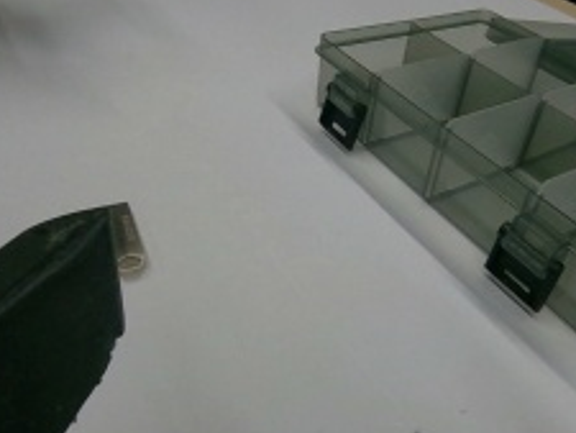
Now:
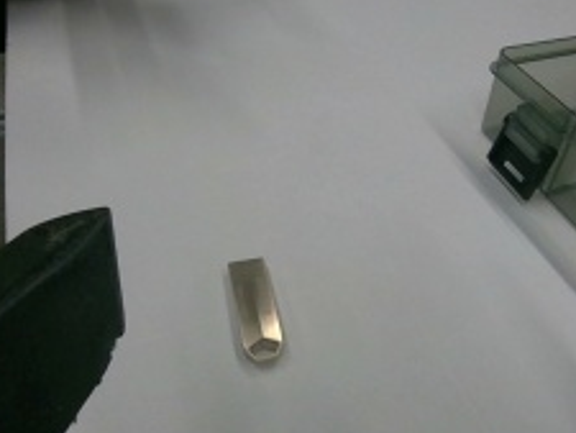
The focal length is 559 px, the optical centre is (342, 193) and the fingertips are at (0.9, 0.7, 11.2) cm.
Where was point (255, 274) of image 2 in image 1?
[121, 213]
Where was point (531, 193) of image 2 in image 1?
[352, 144]
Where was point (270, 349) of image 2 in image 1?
[133, 264]
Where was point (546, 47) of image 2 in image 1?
[360, 33]
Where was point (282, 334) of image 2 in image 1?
[145, 253]
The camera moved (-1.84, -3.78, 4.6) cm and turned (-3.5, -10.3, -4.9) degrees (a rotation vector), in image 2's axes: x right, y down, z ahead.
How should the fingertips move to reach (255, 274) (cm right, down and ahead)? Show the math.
In image 1: (121, 213)
Lens distortion: small
Without the rotation = (121, 213) rotated by (3.5, 10.3, 4.9) degrees = (231, 165)
Disparity in y = 165 − 274 = -109 px
Pixels from centre = 165 − 193 = -28 px
Depth = (focal length × move down − pixels from centre × move ahead) ÷ disparity = (559 × (-3.78) − (-28) × 4.6) ÷ (-109) = (-2113.02 − (-128.8)) ÷ (-109) = -1984.22 ÷ (-109) = 18.2 cm
Right of the camera = (x − centre x) × depth ÷ focal length = (255 − 342) × 18.2 ÷ 559 = -2.8 cm
Down from the camera = (y − centre y) × depth ÷ focal length = (274 − 193) × 18.2 ÷ 559 = 2.6 cm
From the fingertips = (right, down, depth) − fingertips = (-2.8, 2.6, 18.2) − (0.9, 0.7, 11.2) = (-3.7, 1.9, 7.0) cm
Is that point where the fingertips would close? no
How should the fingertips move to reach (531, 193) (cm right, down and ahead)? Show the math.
In image 1: (352, 144)
Lens distortion: small
Without the rotation = (352, 144) rotated by (3.5, 10.3, 4.9) degrees = (460, 113)
Disparity in y = 113 − 193 = -80 px
Pixels from centre = 113 − 193 = -80 px
Depth = (focal length × move down − pixels from centre × move ahead) ÷ disparity = (559 × (-3.78) − (-80) × 4.6) ÷ (-80) = (-2113.02 − (-368)) ÷ (-80) = -1745.02 ÷ (-80) = 21.8 cm
Right of the camera = (x − centre x) × depth ÷ focal length = (531 − 342) × 21.8 ÷ 559 = 7.4 cm
Down from the camera = (y − centre y) × depth ÷ focal length = (193 − 193) × 21.8 ÷ 559 = 0.0 cm
From the fingertips = (right, down, depth) − fingertips = (7.4, 0.0, 21.8) − (0.9, 0.7, 11.2) = (6.5, -0.7, 10.6) cm
Is that point where the fingertips would close? no
